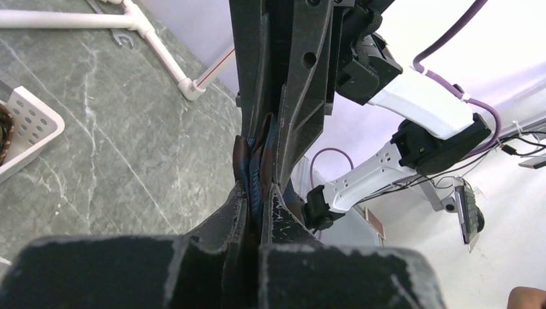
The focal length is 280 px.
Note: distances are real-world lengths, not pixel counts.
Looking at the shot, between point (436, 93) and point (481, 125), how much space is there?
0.318 feet

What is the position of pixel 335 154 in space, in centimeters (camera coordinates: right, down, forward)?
(20.6, -0.7, 91.4)

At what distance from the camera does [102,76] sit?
50.4cm

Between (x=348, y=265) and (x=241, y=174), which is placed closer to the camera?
(x=348, y=265)

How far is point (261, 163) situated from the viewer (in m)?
0.14

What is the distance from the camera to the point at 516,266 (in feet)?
3.44

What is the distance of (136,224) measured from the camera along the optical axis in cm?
42.5

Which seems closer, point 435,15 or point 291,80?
point 291,80

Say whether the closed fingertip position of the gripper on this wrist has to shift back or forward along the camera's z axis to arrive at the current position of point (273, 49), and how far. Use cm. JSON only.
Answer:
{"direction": "forward", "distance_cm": 3.1}

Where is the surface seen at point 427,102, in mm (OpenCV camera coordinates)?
(200, -70, 356)

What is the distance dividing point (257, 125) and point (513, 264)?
136.3 cm

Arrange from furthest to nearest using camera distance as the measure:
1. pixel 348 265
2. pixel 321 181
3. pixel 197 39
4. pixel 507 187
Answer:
pixel 507 187
pixel 321 181
pixel 197 39
pixel 348 265

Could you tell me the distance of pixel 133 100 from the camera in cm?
53.0

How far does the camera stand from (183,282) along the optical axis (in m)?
0.04

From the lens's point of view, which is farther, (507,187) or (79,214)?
(507,187)

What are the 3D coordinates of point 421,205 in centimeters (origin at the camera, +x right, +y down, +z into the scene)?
(62.6, 20.5, 115.9)

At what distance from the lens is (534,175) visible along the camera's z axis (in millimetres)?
1044

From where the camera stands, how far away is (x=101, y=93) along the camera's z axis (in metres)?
0.49

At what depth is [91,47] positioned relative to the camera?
51.4cm

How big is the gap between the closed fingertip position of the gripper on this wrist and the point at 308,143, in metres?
0.07

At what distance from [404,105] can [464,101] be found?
13.4 cm

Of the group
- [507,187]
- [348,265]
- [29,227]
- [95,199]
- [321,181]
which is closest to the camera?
[348,265]

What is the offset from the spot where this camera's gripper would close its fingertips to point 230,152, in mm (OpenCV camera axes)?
(-94, -26, 524)

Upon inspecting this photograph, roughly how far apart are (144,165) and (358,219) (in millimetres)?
826

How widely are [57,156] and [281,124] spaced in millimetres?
384

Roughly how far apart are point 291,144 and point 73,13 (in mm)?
544

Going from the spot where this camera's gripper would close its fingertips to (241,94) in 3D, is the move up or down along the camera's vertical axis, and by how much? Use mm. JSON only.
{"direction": "up", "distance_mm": 55}
